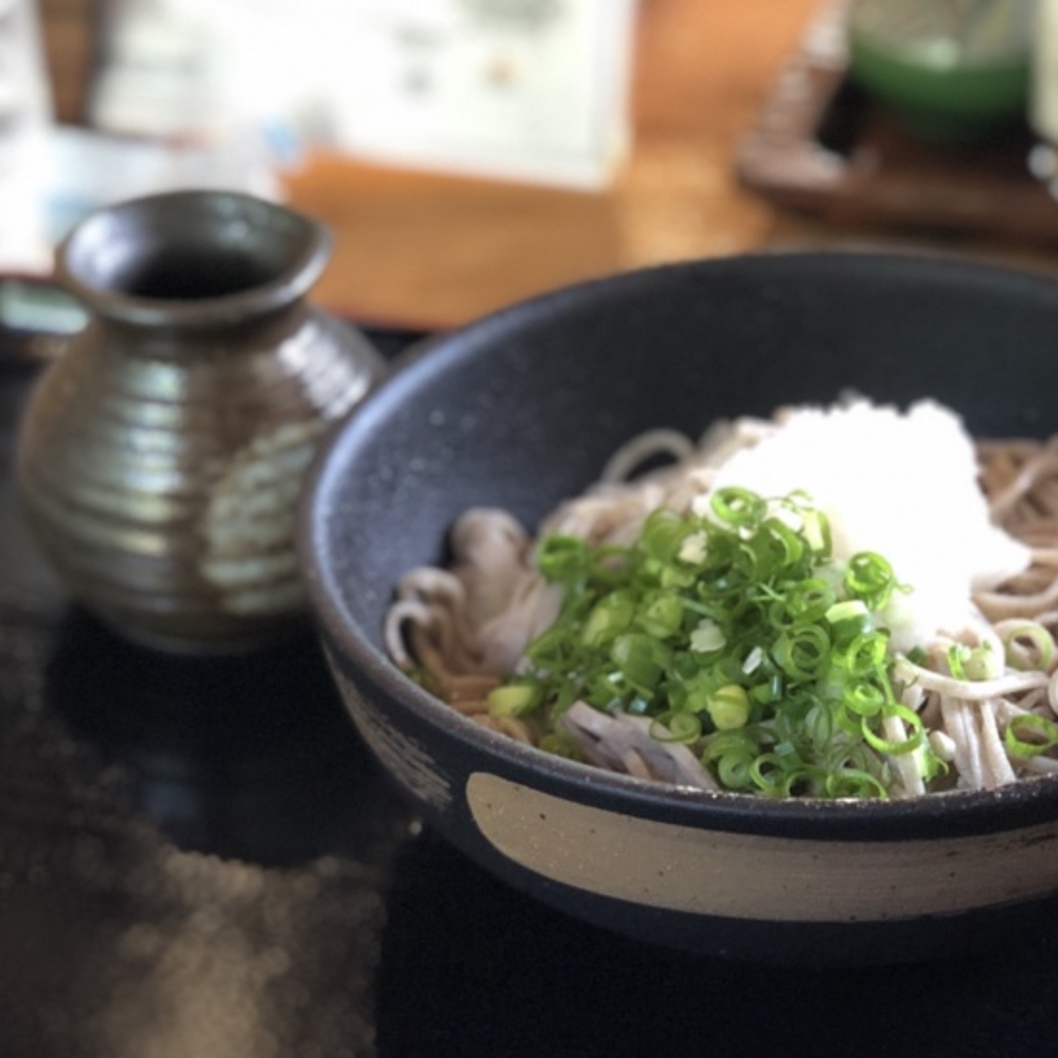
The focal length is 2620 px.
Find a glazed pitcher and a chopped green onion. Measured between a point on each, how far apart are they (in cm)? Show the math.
Glazed pitcher: pixel (188, 418), depth: about 49.3 cm
Chopped green onion: pixel (729, 646), depth: about 43.9 cm
Offset in the image plane: about 10.8 cm
Depth offset = 49.3 - 43.9 = 5.4 cm
Distance = sqrt(offset in the image plane^2 + depth offset^2) = sqrt(10.8^2 + 5.4^2) = 12.1 cm
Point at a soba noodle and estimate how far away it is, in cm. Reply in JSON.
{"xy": [968, 687], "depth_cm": 43.6}
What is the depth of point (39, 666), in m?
0.514
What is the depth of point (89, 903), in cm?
45.6
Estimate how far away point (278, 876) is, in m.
0.462
